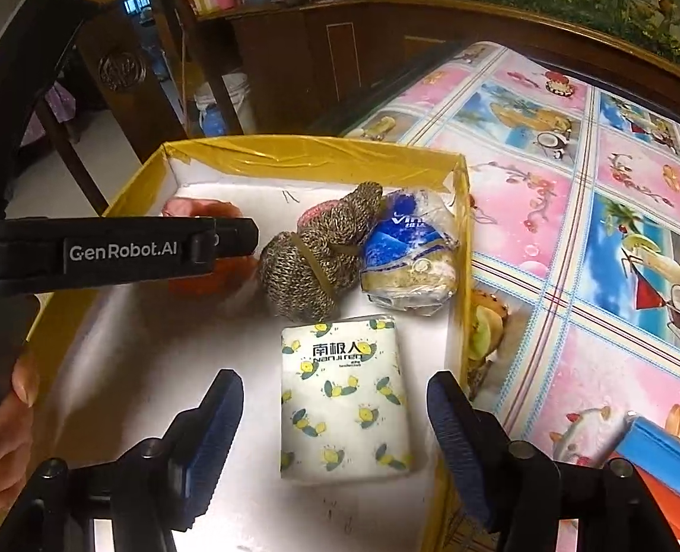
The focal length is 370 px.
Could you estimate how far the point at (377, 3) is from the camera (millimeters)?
~1059 millimeters
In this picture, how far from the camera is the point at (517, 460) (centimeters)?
~6.9 centimeters
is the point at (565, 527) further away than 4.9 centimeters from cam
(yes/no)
yes
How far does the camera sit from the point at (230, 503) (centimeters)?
~14.2 centimeters
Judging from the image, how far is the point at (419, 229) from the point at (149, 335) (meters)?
~0.171 meters
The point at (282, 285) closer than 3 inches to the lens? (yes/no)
no
